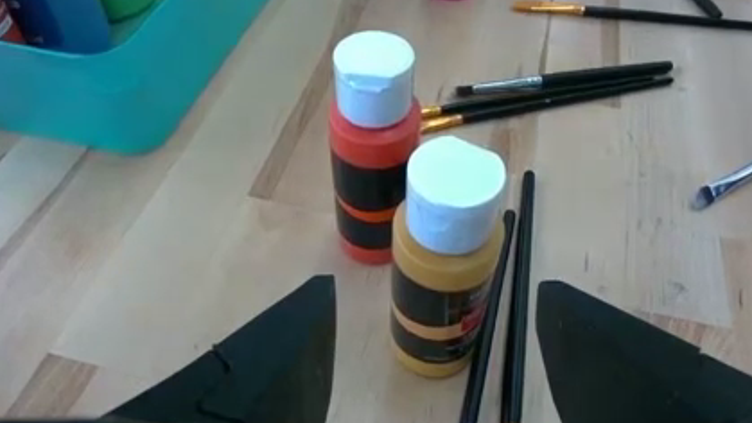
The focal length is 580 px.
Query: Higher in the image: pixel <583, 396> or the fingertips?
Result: The fingertips are higher in the image.
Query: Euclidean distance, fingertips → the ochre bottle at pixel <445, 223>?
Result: Around 5.3cm, I'd say.
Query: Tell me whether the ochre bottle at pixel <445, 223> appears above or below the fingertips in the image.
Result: The ochre bottle at pixel <445, 223> appears above the fingertips in the image.
